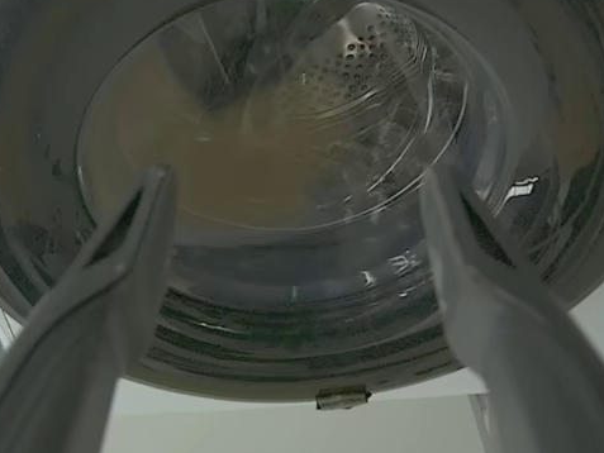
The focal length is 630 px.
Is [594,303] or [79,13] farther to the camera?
[594,303]

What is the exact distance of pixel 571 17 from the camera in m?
0.341

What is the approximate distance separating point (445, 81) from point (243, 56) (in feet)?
0.492

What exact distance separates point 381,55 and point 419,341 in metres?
0.260

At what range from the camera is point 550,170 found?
438 millimetres

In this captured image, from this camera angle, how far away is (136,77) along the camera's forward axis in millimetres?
394

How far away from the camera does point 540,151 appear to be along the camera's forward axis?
430 mm

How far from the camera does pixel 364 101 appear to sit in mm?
470

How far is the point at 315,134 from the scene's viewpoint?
49.0cm

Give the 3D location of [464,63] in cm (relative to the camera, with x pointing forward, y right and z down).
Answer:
(41.1, 10.8, -11.0)

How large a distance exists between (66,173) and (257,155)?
0.478ft

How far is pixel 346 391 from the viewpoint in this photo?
59.1 centimetres

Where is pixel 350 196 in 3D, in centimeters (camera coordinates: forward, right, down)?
(54.2, 4.0, -2.8)

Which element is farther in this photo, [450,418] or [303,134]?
[450,418]

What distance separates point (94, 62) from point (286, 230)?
25.3 cm

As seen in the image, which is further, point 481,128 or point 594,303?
point 594,303

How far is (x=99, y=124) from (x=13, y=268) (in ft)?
0.416

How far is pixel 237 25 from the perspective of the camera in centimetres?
39.5

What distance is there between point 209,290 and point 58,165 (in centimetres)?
18.3

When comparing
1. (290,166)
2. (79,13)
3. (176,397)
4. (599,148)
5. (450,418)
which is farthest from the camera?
(450,418)

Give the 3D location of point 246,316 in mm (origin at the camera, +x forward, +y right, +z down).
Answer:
(554, -50, 76)

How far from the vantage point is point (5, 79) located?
337 mm

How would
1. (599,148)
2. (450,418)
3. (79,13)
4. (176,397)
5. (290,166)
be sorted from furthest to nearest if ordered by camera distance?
(450,418) > (176,397) > (290,166) > (599,148) > (79,13)
